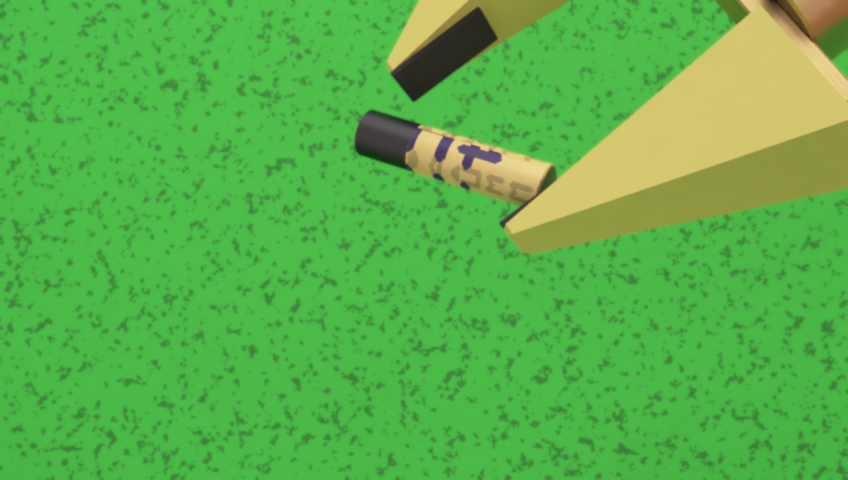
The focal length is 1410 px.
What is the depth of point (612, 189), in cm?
27.8
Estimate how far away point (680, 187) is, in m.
0.277
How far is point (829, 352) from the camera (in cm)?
50.0
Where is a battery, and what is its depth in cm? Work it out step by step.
Location: (452, 158)
Opposite edges: (447, 182), (461, 136)
Span in the image = √((461 - 447)² + (182 - 136)²) = 48 px
Actual span ≈ 1.0 cm
Depth = focal length × actual span / span in the image = 1410 × 1.0 / 48 = 29.4 cm
